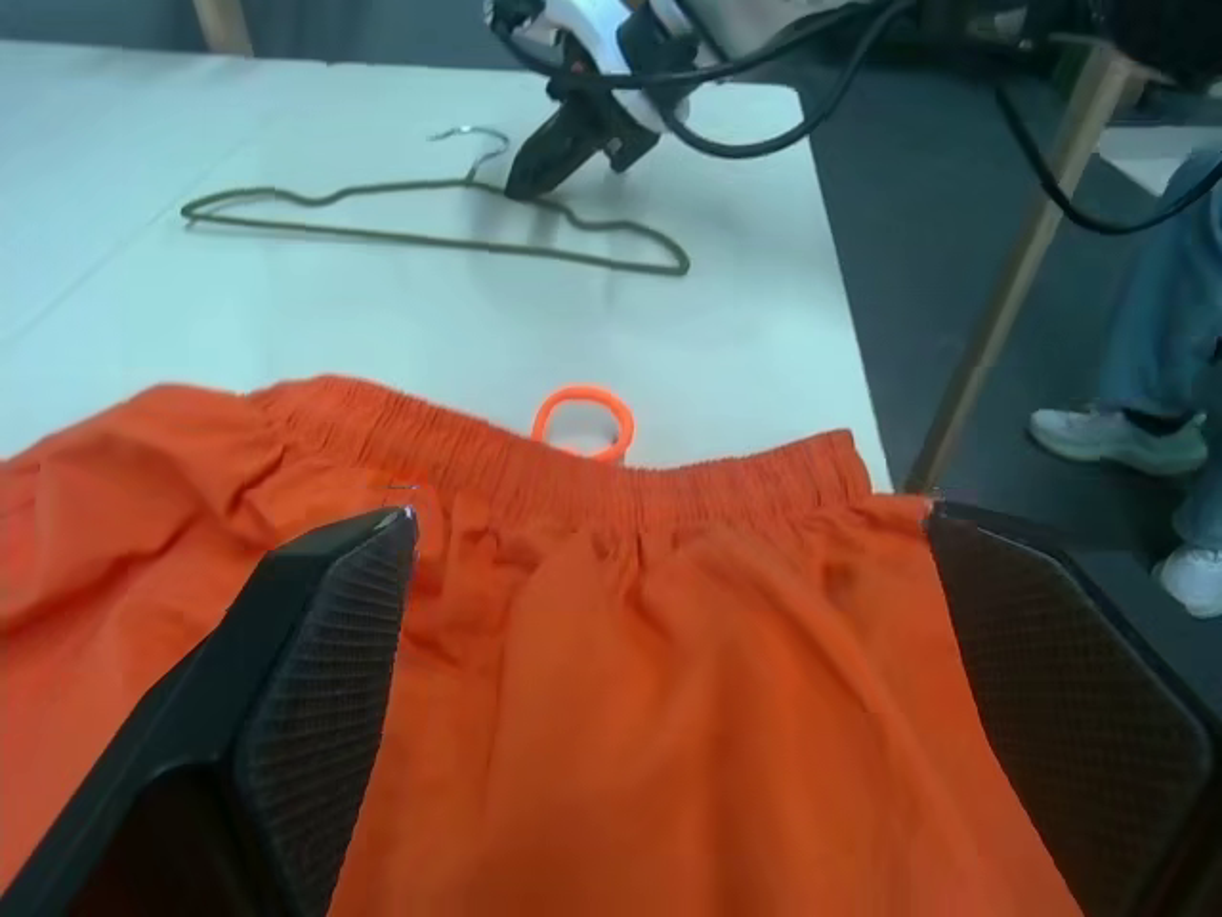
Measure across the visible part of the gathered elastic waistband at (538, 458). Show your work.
Physical size ≈ 19.5 cm
Edges: (281, 431), (868, 493)
Apparent size = sqrt((868 - 281)^2 + (493 - 431)^2) = 590 px
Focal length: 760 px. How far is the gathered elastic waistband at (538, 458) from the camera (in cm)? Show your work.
Distance = focal length * physical size / apparent size = 760 * 19.5 / 590 = 25.1 cm
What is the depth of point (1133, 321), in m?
1.135
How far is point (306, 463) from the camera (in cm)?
23.6
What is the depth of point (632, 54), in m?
0.330
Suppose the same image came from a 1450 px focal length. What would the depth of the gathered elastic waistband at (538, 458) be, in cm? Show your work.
Distance = focal length * physical size / apparent size = 1450 * 19.5 / 590 = 47.9 cm
